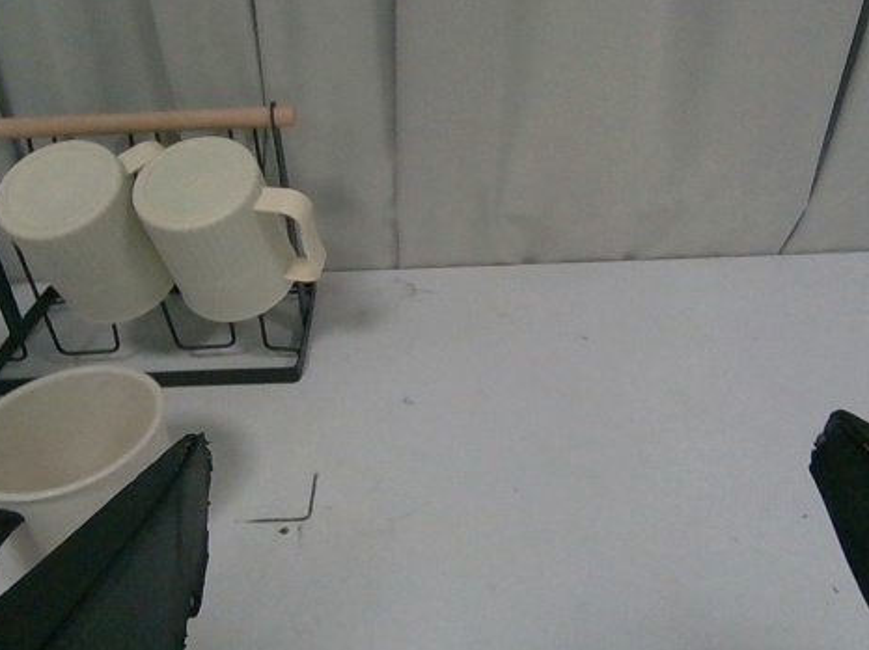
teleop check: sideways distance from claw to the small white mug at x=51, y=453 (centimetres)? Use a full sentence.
The lateral shift required before the jaws line up with the small white mug at x=51, y=453 is 20.8 cm left.

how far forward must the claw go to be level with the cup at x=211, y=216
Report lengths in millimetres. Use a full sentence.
In the gripper's forward direction, the gap from the tips to the cup at x=211, y=216 measures 301 mm.

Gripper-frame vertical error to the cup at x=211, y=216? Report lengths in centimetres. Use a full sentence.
The up/down move of the end effector in its own frame that lines it up with the cup at x=211, y=216 is 11.3 cm down.

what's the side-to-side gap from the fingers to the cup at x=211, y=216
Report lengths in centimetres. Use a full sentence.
To be in line with the cup at x=211, y=216, the fingertips should slide 12.7 cm left.

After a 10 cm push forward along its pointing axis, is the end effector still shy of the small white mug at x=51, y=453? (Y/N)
Y

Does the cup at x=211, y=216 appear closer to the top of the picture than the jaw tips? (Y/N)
Y.

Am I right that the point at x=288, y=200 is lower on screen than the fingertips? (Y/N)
N.

